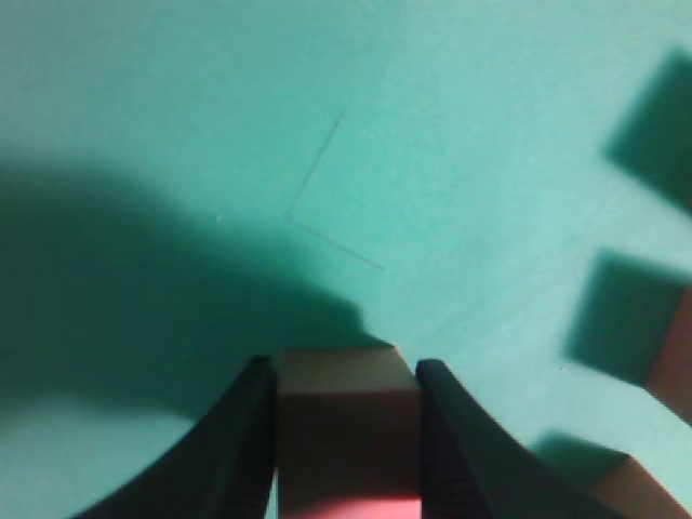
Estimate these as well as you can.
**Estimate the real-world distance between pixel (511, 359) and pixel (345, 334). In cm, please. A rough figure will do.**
4 centimetres

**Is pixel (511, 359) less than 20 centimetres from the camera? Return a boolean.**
True

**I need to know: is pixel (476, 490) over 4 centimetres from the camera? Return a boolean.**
True

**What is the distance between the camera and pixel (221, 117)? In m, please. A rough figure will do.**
0.13 metres

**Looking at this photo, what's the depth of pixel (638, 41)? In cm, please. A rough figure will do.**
13 centimetres

